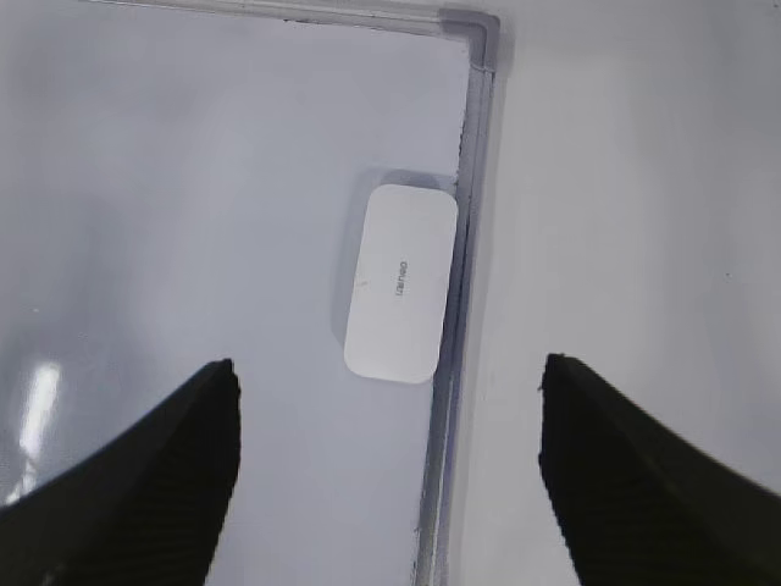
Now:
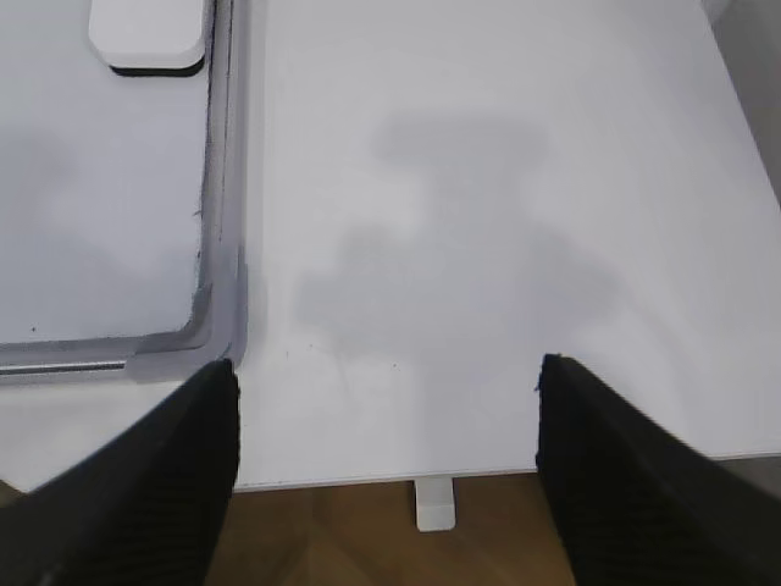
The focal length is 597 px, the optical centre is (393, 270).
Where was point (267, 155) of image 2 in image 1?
[473, 468]
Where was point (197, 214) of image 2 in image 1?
[415, 530]
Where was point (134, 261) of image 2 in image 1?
[365, 562]
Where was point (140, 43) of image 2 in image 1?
[385, 370]
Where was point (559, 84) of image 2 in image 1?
[752, 427]
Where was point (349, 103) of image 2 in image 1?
hidden
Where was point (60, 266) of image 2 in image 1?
[311, 554]
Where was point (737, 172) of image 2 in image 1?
out of view
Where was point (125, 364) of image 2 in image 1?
out of view
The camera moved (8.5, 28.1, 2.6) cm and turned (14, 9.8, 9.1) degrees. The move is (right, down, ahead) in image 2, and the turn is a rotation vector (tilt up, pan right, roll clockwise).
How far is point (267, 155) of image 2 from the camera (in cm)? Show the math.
In image 1: (473, 468)
Lens distortion: small
With the camera's turn undone = (473, 468) rotated by (-14, -9.8, -9.1) degrees = (420, 634)
Shift in y = 634 - 155 = 479 px
Pixels from centre = 634 - 270 = 364 px
Depth = (focal length * move down - pixels from centre * move ahead) / shift = (597 * 28.1 - 364 * 2.6) / 479 = (16775.7 - 946.4) / 479 = 15829.3 / 479 = 33.0 cm
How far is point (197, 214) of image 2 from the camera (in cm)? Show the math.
In image 1: (415, 530)
Lens distortion: small
With the camera's turn undone = (415, 530) rotated by (-14, -9.8, -9.1) degrees = (368, 730)
Shift in y = 730 - 214 = 516 px
Pixels from centre = 730 - 270 = 460 px
Depth = (focal length * move down - pixels from centre * move ahead) / shift = (597 * 28.1 - 460 * 2.6) / 516 = (16775.7 - 1196) / 516 = 15579.7 / 516 = 30.2 cm
